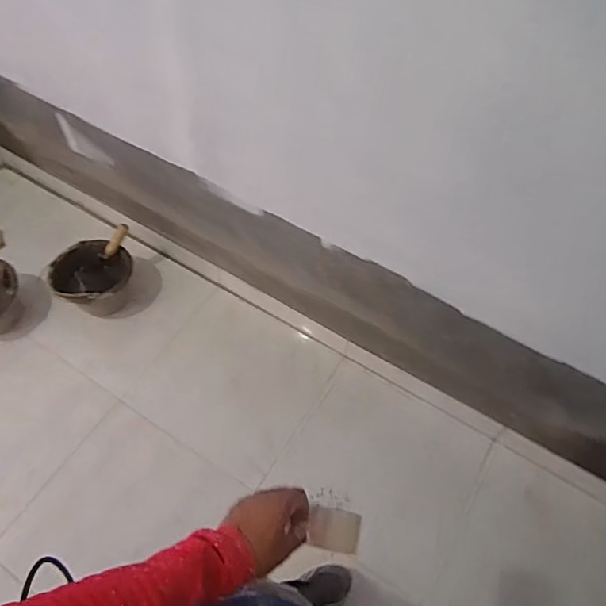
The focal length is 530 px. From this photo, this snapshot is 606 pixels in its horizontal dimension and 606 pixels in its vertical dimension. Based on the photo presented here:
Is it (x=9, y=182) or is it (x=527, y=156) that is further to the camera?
(x=9, y=182)

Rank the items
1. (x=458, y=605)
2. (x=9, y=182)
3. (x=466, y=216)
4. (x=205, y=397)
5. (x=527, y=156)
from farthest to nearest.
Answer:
(x=9, y=182), (x=205, y=397), (x=458, y=605), (x=466, y=216), (x=527, y=156)

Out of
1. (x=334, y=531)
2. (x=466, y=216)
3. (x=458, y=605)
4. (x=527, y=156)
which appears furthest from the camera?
(x=458, y=605)

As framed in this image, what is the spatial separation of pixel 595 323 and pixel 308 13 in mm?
838

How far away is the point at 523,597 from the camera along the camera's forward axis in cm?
141.1

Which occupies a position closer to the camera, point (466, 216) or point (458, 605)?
point (466, 216)

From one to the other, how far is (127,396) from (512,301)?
3.631 ft

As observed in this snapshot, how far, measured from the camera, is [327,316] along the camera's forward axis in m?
1.634

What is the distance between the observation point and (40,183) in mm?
2045

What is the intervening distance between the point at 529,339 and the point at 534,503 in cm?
58.2

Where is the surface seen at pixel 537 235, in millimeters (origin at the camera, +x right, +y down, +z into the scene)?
(470, -134, 1066)

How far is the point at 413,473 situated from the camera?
1.513 meters

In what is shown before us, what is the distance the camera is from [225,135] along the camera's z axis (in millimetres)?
1257

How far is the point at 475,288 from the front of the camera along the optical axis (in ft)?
3.946

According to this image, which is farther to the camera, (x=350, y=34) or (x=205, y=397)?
(x=205, y=397)

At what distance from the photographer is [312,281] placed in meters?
1.541

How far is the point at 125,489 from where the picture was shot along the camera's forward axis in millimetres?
1422

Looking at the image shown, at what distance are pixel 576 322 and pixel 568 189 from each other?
29.8 cm

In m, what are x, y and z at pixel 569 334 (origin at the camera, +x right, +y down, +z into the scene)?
(0.567, 0.067, 1.135)

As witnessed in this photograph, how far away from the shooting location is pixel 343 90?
1061 millimetres

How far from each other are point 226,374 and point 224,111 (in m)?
0.829

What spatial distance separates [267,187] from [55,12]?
75.5 cm

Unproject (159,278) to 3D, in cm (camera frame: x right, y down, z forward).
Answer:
(-49.8, -8.7, 181.8)
